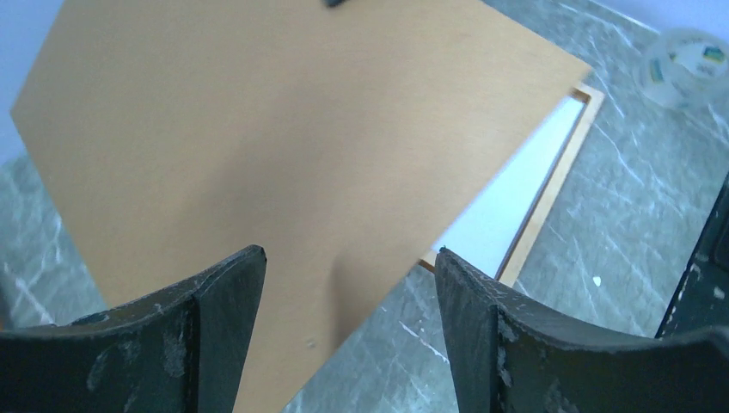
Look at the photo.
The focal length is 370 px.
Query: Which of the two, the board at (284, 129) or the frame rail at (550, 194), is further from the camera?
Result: The frame rail
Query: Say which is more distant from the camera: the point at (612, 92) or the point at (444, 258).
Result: The point at (612, 92)
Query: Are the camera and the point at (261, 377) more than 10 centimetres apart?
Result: Yes
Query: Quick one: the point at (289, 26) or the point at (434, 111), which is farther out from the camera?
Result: The point at (289, 26)
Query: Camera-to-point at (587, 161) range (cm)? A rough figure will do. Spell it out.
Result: Forty-seven centimetres
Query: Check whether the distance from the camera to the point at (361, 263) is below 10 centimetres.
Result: No
